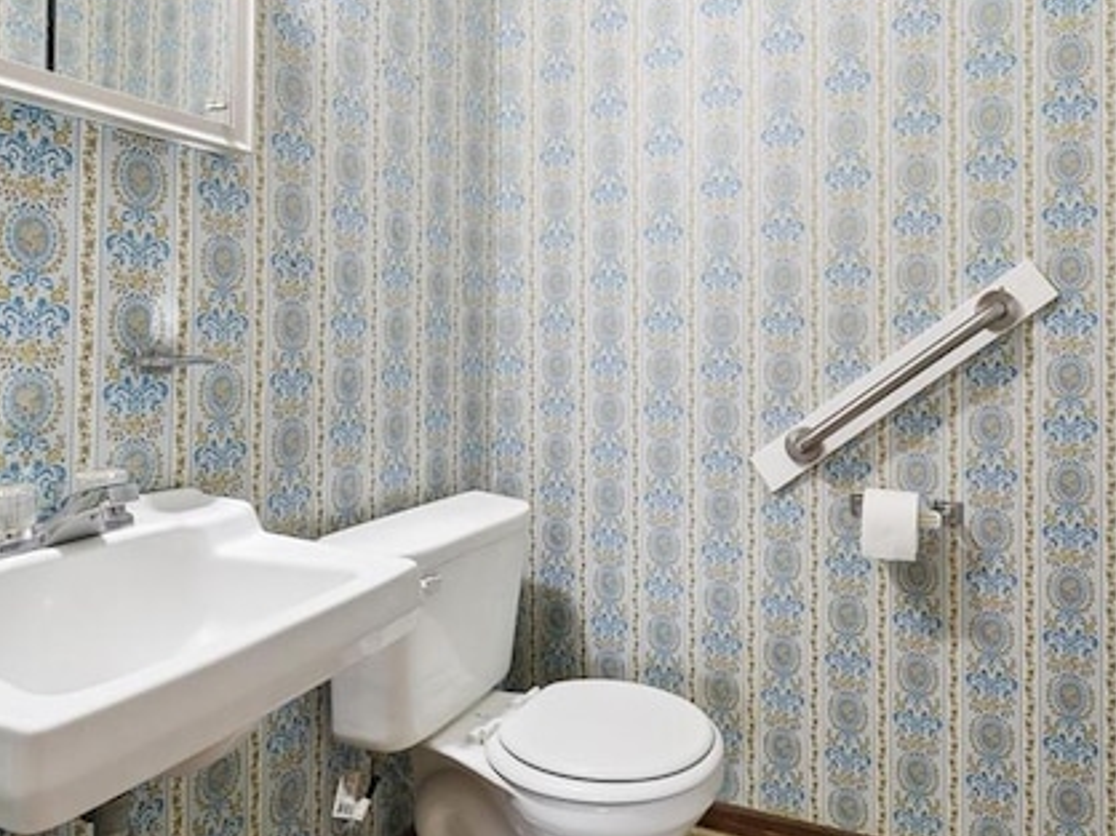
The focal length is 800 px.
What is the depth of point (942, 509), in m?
1.56
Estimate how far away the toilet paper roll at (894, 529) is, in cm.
151.1
